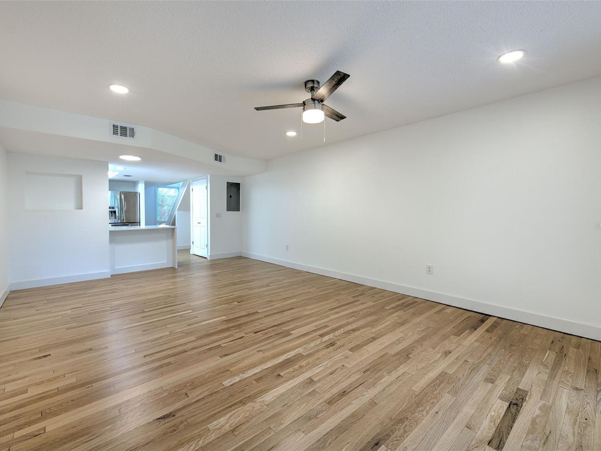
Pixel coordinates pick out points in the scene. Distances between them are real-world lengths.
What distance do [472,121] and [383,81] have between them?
1537mm

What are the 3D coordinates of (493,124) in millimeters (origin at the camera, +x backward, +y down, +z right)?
(-3295, -1220, 2321)

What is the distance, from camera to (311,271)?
18.6 feet

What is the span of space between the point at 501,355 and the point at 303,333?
1.76 metres

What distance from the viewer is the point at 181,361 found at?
2.21m

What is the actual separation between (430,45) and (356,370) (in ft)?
8.65

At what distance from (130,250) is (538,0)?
648 cm

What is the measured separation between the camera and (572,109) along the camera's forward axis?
111 inches

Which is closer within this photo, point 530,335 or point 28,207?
point 530,335

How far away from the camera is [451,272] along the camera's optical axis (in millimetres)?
3682

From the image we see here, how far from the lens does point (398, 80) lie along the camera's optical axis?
2.71 meters

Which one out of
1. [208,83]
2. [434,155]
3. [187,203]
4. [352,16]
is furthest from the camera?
[187,203]

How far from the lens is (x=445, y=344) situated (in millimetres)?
2577

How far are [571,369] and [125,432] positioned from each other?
3.23 m

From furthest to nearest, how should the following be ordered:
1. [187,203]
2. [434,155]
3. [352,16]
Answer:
[187,203]
[434,155]
[352,16]

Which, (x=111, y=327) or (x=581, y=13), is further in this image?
(x=111, y=327)

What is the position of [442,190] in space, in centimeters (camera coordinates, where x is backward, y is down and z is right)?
(-375, -48, 195)

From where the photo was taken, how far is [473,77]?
2666 mm

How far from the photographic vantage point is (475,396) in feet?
6.11

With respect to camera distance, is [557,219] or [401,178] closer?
[557,219]

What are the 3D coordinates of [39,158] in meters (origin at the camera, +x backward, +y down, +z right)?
(-4.30, -1.10, -4.28)

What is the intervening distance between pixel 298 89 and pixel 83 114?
2.83 m

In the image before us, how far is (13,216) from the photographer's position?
4098 millimetres
